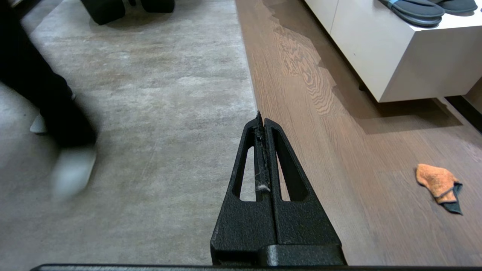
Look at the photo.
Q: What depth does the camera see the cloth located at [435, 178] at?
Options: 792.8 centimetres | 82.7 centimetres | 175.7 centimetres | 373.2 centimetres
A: 82.7 centimetres
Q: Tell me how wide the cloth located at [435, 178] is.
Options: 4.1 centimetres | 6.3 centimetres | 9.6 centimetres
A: 9.6 centimetres
